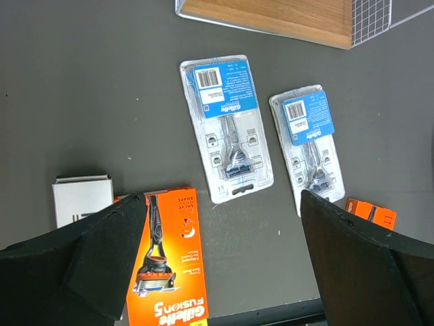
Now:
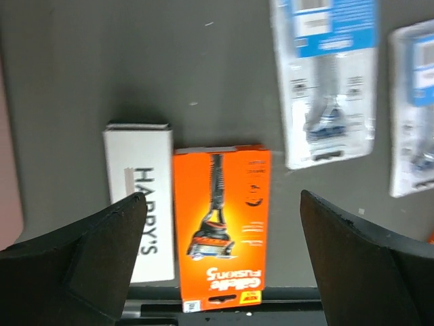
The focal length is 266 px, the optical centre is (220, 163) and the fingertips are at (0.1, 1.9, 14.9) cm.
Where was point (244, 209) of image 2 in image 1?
[180, 241]
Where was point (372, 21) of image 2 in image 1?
[252, 92]
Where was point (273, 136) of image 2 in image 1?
[198, 179]
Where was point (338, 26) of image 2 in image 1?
[230, 95]
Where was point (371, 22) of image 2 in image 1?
[252, 93]
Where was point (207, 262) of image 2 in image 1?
[153, 297]
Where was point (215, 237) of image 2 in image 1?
[158, 271]
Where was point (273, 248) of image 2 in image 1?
[211, 276]
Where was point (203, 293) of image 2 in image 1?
out of view
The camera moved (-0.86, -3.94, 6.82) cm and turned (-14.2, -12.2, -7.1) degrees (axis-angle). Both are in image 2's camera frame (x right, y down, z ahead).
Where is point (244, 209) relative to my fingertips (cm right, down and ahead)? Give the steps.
Same point in image 1: (180, 241)
Lens distortion: small
Corrected for the turn = (180, 241) rotated by (14.2, 12.2, 7.1) degrees = (233, 171)
Shift in y = 171 - 209 = -38 px
Pixels from centre = 171 - 163 = 8 px
Depth = (focal length · move down - pixels from centre · move ahead) / shift = (266 · (-3.94) - 8 · 6.82) / (-38) = (-1048.04 - 54.56) / (-38) = -1102.6 / (-38) = 29.0 cm
Right of the camera = (x - centre x) · depth / focal length = (244 - 220) · 29.0 / 266 = 2.6 cm
Down from the camera = (y - centre y) · depth / focal length = (209 - 163) · 29.0 / 266 = 5.0 cm
Offset = (right, down, depth) - fingertips = (2.6, 5.0, 29.0) - (0.1, 1.9, 14.9) = (2.5, 3.1, 14.1) cm
Between the fingers? no
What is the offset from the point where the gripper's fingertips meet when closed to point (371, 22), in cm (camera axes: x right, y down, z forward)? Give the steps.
Same point in image 1: (252, 93)
Lens distortion: small, but the parallax is too slight for a reliable depth
Depth ≈ 24.9 cm
Right of the camera ≈ 14.4 cm
Down from the camera ≈ -13.4 cm
Offset = (right, down, depth) - fingertips = (14.4, -13.4, 24.9) - (0.1, 1.9, 14.9) = (14.3, -15.3, 10.0) cm
Between the fingers? no
